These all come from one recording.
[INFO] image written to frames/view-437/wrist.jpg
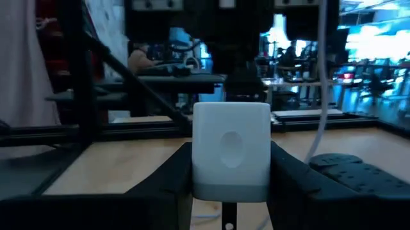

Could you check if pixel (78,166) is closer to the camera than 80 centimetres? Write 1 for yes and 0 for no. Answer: 1
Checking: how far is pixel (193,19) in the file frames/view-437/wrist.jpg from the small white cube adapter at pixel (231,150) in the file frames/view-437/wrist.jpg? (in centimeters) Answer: 14.0
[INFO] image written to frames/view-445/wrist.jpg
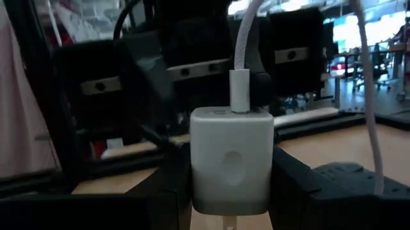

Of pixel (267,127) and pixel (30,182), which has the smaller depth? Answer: pixel (267,127)
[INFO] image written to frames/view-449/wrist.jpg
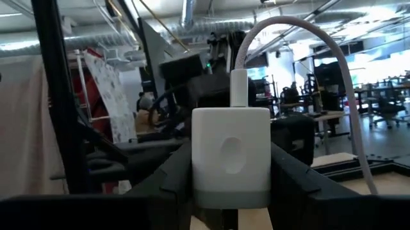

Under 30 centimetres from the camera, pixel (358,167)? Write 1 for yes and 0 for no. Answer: 0
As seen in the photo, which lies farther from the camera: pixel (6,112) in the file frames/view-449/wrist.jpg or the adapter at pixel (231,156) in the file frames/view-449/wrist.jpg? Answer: pixel (6,112) in the file frames/view-449/wrist.jpg
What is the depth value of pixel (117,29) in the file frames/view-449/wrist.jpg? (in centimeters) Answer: 403.6
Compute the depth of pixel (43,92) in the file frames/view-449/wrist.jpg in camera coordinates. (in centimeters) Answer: 173.4
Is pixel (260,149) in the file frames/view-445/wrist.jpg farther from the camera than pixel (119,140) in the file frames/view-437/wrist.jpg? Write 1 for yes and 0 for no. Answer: 0
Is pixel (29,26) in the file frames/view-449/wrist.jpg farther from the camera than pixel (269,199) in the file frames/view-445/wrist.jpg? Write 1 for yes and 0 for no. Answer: 1
